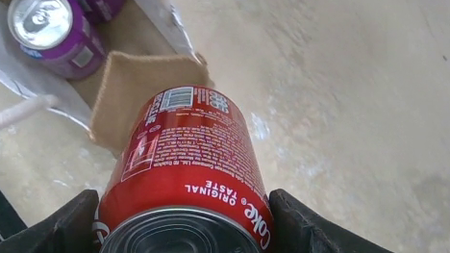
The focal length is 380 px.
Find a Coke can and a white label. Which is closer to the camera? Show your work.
Coke can: at (183, 228), depth ~ 11.5 cm
White label: at (180, 97), depth ~ 17.9 cm
Compare the depths: 11.5 < 17.9
Answer: Coke can
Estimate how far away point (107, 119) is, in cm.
29.0
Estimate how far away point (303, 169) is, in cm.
43.6
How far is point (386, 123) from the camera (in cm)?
43.7
